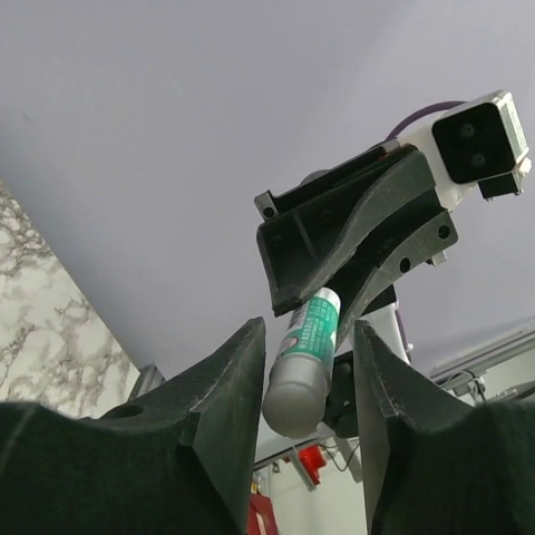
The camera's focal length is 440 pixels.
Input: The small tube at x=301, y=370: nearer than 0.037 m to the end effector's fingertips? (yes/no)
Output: Yes.
